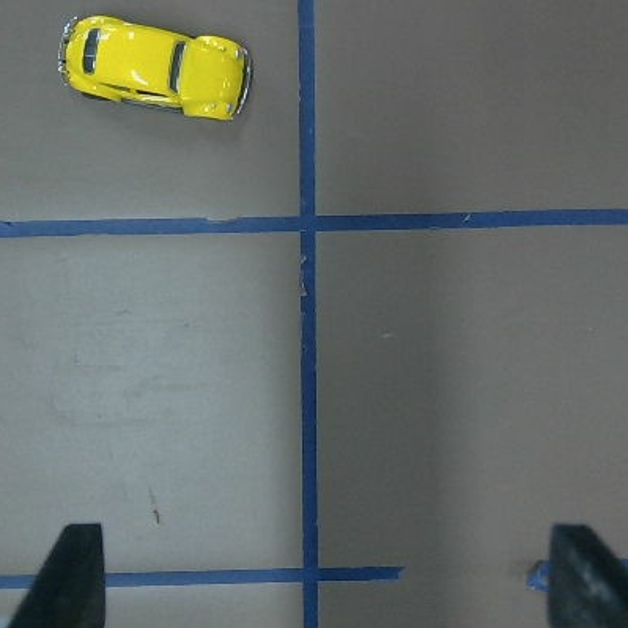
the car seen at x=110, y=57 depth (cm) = 43
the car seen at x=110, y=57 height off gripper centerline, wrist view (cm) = up 16
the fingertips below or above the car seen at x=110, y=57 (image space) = below
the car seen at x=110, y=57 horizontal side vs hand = left
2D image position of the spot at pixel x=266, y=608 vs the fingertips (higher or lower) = lower
